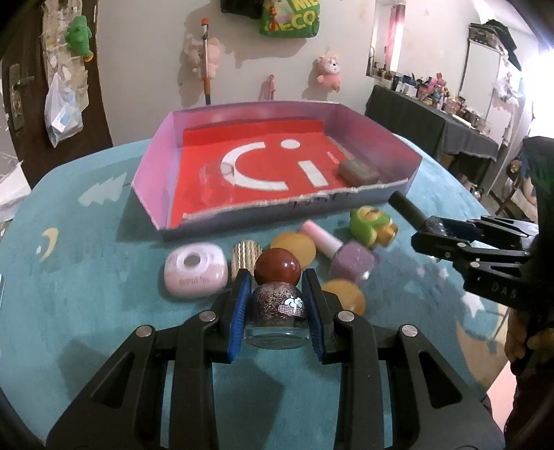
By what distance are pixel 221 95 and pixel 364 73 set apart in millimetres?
994

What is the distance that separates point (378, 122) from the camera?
1277mm

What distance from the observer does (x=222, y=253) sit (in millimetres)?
163

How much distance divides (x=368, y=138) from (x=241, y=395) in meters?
0.369

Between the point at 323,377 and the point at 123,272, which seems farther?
the point at 123,272

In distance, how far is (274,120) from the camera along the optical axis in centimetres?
34.9

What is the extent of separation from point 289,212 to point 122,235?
18.1 cm

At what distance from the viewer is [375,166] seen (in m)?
0.311

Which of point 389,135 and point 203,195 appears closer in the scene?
point 203,195

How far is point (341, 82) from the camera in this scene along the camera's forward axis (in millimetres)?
1179

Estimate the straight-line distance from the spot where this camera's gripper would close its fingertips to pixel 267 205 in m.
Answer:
0.066

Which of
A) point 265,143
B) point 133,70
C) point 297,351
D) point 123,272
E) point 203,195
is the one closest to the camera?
point 297,351

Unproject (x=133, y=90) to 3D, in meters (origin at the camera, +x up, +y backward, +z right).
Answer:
(0.767, -0.875, -0.834)

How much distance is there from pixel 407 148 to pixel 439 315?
0.211m

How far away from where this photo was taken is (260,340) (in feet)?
0.291

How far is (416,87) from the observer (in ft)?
3.713

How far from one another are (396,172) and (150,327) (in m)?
0.322

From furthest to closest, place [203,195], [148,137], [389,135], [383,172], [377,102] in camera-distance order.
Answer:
[377,102] → [148,137] → [383,172] → [389,135] → [203,195]

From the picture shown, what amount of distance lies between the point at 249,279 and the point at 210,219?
0.260 ft

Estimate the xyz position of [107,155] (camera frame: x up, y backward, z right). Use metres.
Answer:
(0.133, -0.323, -0.342)

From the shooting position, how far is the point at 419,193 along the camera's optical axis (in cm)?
27.6

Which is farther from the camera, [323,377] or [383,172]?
[383,172]

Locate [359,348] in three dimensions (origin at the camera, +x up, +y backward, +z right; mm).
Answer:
(-43, -59, 28)

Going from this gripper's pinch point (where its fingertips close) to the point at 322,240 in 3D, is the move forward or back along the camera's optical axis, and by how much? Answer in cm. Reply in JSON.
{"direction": "forward", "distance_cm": 5.3}

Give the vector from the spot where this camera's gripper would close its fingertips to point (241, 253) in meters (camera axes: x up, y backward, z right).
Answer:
(0.010, -0.030, -0.025)

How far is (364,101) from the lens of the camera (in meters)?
1.314

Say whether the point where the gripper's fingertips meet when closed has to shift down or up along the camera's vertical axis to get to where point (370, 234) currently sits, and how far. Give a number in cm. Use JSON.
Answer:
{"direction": "up", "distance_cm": 2.3}
